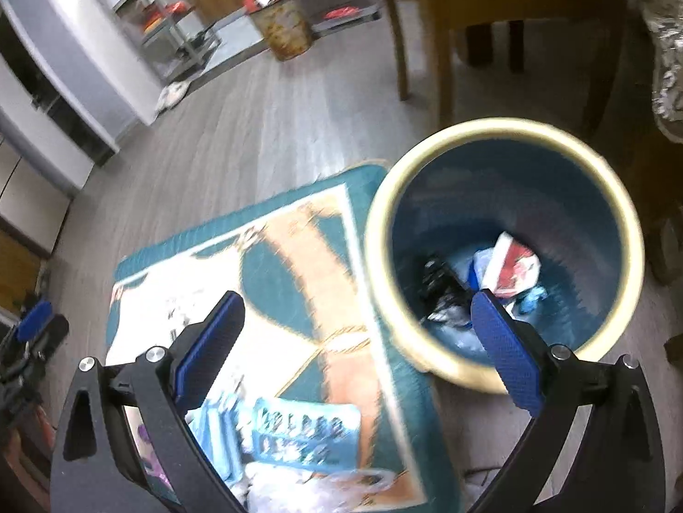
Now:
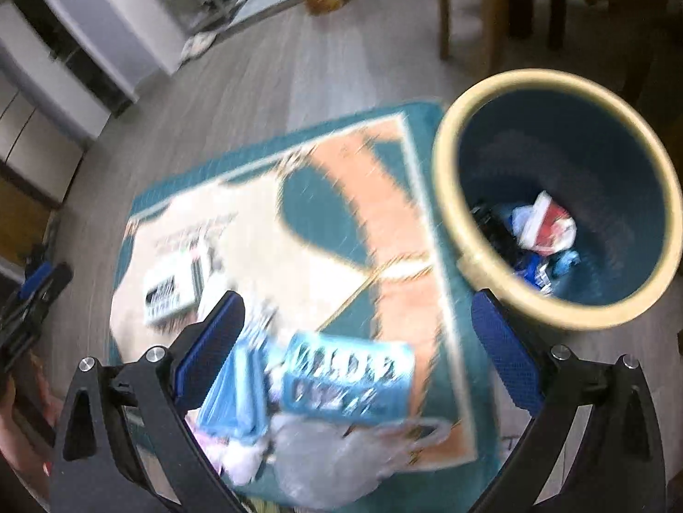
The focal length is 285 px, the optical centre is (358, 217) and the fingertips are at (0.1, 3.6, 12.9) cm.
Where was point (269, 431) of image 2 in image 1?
[245, 477]
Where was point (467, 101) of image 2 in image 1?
[404, 168]
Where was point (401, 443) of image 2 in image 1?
[353, 489]
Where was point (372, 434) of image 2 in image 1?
[328, 481]
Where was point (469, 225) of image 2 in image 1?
[400, 300]
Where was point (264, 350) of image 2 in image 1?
[235, 410]
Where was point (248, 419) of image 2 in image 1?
[225, 468]
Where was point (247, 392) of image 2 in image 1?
[222, 447]
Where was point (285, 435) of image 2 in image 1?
[257, 481]
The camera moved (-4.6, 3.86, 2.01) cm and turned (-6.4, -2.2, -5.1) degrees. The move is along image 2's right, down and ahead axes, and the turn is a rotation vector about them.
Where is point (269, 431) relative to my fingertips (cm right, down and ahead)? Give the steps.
Match in image 1: (245, 477)
Lens distortion: too large to triangulate
Depth by eye ≈ 17.5 cm
Right of the camera ≈ -7.2 cm
Down from the camera ≈ 17.5 cm
Offset = (right, down, depth) - fingertips = (-7.2, 17.5, 17.5) - (0.1, 3.6, 12.9) = (-7.3, 13.9, 4.6) cm
Would the fingertips close on that exact spot? no
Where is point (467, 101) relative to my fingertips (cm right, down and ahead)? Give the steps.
Match in image 1: (404, 168)
Lens distortion: too large to triangulate
Depth by eye ≈ 23.9 cm
Right of the camera ≈ 10.3 cm
Down from the camera ≈ -10.9 cm
Offset = (right, down, depth) - fingertips = (10.3, -10.9, 23.9) - (0.1, 3.6, 12.9) = (10.2, -14.5, 11.0) cm
Would the fingertips close on that exact spot? no
